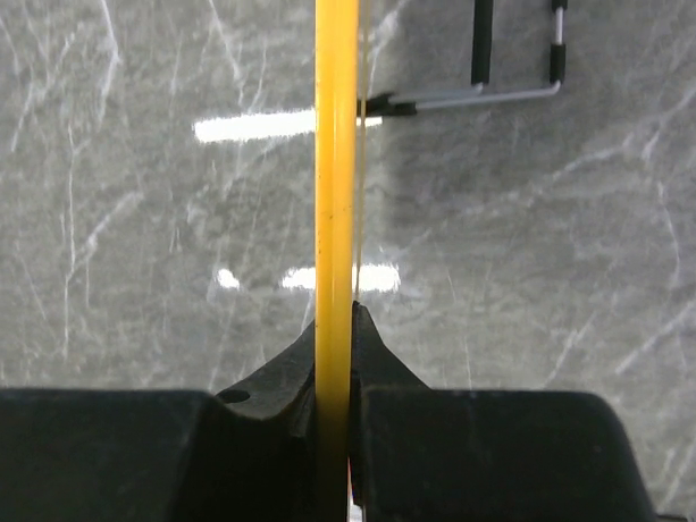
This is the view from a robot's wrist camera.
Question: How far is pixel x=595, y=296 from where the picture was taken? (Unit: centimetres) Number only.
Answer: 35.7

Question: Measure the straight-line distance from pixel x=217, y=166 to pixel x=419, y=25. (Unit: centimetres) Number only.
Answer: 21.8

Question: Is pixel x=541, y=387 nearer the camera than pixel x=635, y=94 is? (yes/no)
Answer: no

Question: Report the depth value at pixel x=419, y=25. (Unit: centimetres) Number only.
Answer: 34.2

